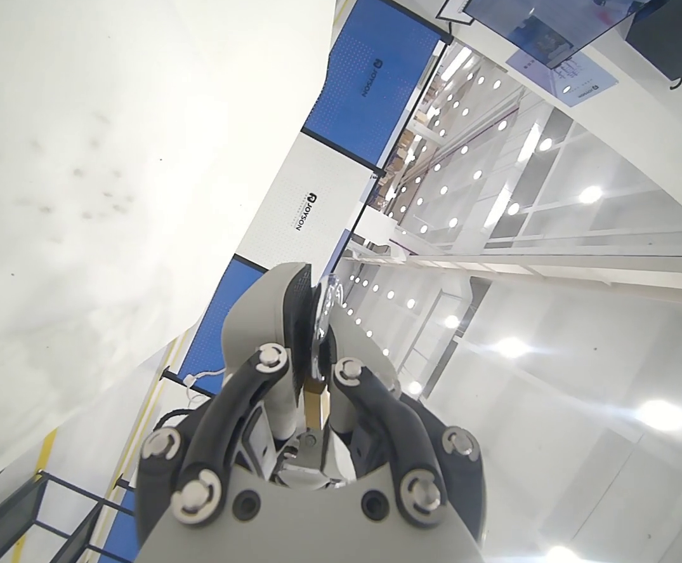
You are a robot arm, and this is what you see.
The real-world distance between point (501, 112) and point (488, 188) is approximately 2.8 meters.
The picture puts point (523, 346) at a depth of 7.2 meters.
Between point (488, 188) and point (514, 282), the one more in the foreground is point (514, 282).
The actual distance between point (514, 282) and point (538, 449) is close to 4.0 meters.
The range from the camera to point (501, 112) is 10.1 meters.
